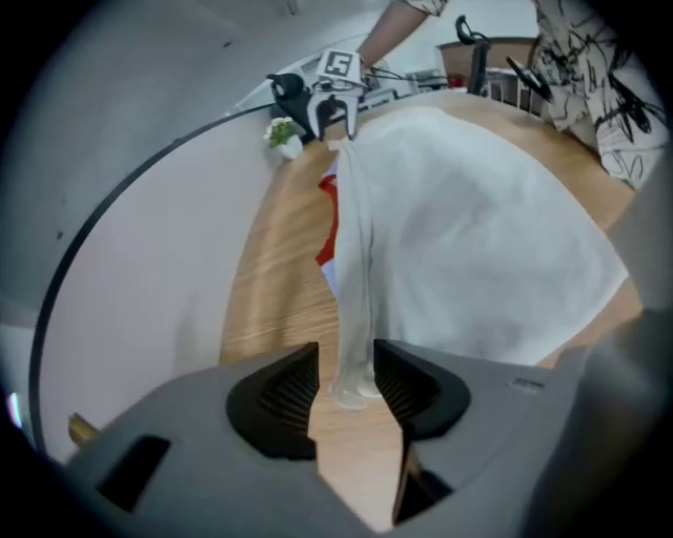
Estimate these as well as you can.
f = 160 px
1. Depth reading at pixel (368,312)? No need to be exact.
Approximately 13cm
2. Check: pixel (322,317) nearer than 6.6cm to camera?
No
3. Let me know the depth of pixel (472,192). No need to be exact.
Approximately 14cm
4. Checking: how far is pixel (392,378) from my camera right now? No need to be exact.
Approximately 7cm
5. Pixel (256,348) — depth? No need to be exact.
Approximately 16cm
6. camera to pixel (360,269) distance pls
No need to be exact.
Approximately 15cm
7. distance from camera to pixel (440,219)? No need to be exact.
Approximately 14cm
